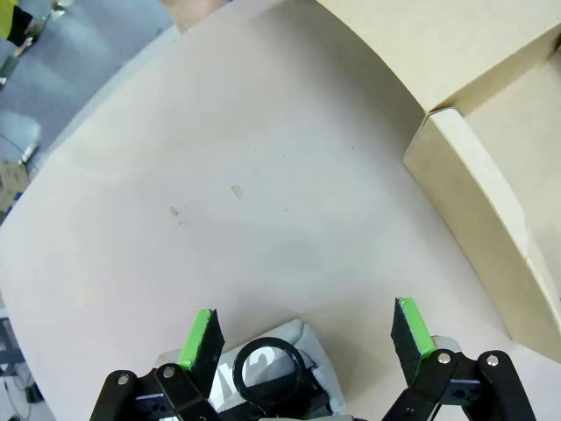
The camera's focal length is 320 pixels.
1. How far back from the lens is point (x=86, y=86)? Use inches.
Approx. 50.7 in
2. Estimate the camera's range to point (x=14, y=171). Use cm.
Approx. 133.3 cm
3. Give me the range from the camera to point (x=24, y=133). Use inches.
Approx. 53.9 in
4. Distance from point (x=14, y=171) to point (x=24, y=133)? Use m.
Approx. 0.229 m
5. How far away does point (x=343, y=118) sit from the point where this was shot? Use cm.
Approx. 25.4 cm
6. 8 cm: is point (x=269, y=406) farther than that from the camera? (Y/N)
Y
